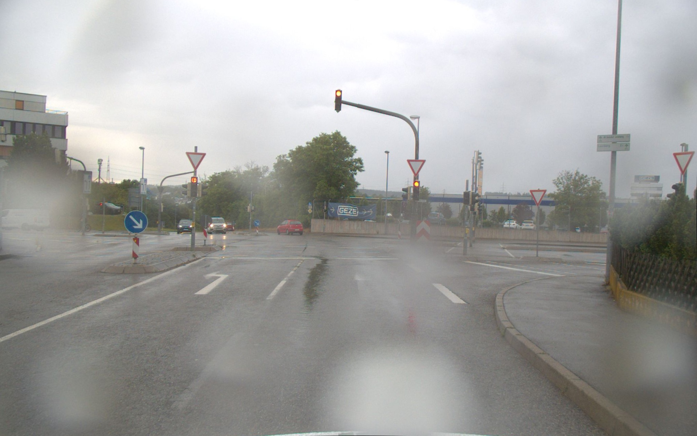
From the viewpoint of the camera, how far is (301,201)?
74387 millimetres

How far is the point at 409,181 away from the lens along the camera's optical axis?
83.6 feet

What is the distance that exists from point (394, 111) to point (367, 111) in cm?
116

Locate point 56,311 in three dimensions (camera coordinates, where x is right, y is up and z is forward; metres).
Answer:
(-4.65, -1.44, 9.15)

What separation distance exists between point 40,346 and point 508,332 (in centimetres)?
568

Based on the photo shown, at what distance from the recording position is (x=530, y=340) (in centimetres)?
691

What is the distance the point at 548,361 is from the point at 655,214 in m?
4.41

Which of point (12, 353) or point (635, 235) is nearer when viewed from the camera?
point (12, 353)

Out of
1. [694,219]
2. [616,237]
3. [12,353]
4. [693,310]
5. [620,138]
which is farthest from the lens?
[620,138]

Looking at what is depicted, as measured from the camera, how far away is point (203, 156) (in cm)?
2487

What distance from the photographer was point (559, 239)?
51.2 meters

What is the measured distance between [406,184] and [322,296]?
11.7m

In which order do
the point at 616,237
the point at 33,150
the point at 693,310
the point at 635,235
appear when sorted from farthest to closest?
the point at 33,150 > the point at 616,237 > the point at 635,235 > the point at 693,310

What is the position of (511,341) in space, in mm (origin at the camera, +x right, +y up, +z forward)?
(1980, -1521, 7374)

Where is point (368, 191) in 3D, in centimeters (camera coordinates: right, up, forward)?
(53, 83, 2226)

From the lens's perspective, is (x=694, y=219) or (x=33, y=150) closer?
(x=694, y=219)

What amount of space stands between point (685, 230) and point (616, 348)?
287cm

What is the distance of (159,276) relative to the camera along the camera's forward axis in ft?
51.7

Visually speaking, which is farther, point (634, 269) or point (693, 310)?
point (634, 269)

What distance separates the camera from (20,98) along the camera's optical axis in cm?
7754

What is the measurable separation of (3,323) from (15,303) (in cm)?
205

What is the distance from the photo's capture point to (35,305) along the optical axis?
980 cm

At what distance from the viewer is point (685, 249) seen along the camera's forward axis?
8470 millimetres
